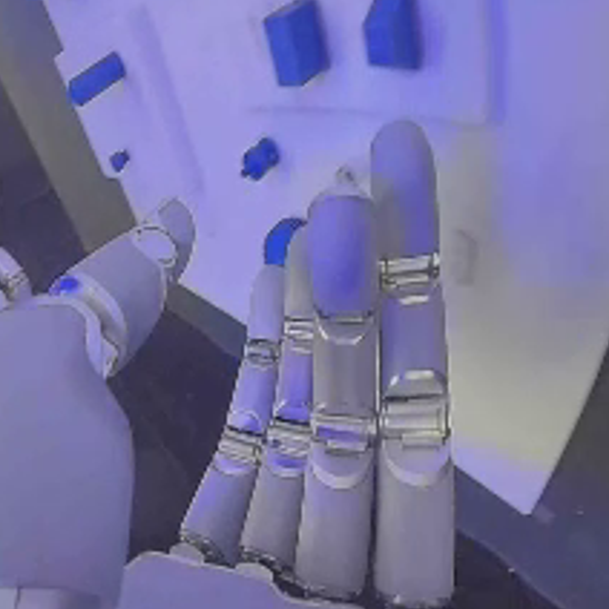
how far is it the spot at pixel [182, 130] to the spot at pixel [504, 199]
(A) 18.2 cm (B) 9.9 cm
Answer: (A) 18.2 cm
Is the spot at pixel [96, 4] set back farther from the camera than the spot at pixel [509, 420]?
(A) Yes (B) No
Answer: (A) Yes
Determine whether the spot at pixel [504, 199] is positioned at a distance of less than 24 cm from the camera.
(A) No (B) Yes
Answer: (B) Yes
